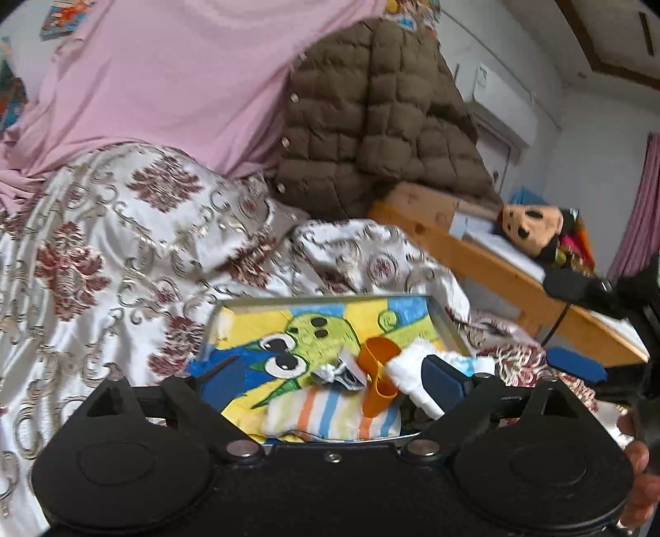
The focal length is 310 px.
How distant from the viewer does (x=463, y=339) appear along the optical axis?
0.42 m

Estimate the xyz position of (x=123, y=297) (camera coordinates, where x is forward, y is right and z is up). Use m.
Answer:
(0.447, -0.367, -0.022)

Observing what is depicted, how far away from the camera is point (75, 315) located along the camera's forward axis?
357mm

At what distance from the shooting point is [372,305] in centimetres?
50.8

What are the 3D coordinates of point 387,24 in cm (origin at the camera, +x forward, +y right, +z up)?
(62.3, 15.0, 72.3)

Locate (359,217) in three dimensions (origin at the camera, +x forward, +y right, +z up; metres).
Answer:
(0.802, 0.067, 0.178)

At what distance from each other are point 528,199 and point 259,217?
216.8 centimetres

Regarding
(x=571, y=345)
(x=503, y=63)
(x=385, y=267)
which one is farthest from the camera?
(x=503, y=63)

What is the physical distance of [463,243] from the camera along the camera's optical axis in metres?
0.57

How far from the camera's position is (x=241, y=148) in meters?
0.96

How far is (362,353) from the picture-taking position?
35.6 centimetres

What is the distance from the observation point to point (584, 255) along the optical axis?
0.51m

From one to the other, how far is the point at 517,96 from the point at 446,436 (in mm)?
2100

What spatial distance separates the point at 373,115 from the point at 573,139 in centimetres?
261.4

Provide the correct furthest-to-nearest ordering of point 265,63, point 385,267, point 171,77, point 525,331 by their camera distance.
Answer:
point 265,63
point 171,77
point 385,267
point 525,331

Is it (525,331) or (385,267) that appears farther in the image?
(385,267)

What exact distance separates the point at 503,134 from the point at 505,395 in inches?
81.56

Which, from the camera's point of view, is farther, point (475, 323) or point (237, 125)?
point (237, 125)

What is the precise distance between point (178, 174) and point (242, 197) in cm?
16.6

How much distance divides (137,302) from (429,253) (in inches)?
22.78

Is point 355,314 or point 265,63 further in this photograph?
point 265,63

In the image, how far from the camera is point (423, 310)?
0.50m

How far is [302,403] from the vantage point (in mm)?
315
